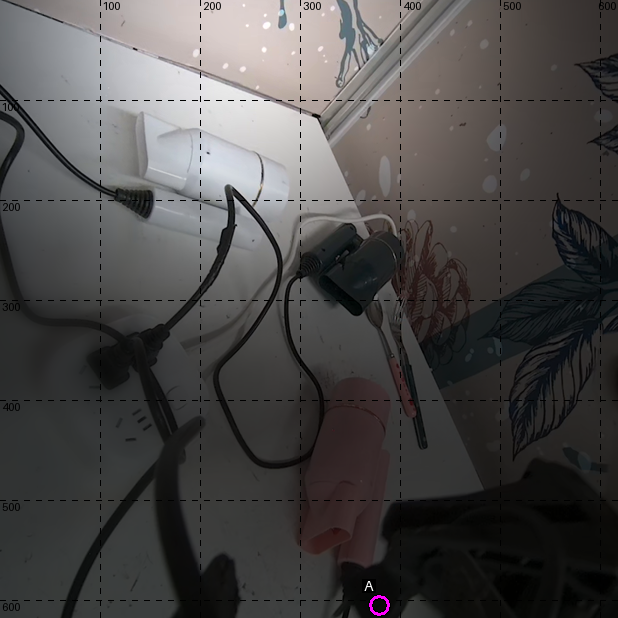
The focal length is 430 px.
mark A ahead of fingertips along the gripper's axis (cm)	4
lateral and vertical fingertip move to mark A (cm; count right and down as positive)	2, 8
